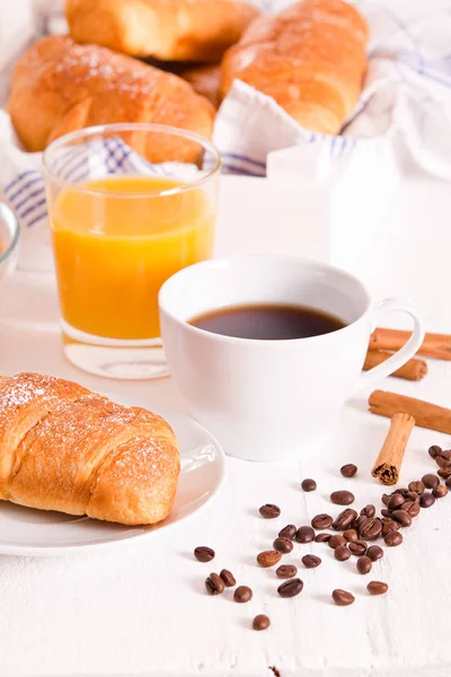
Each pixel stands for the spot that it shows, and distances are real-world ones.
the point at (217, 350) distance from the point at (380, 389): 107 mm
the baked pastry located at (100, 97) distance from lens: 860 mm
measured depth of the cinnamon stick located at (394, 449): 672 mm
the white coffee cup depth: 648 mm
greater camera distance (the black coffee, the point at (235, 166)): the point at (235, 166)
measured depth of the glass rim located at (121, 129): 784 mm
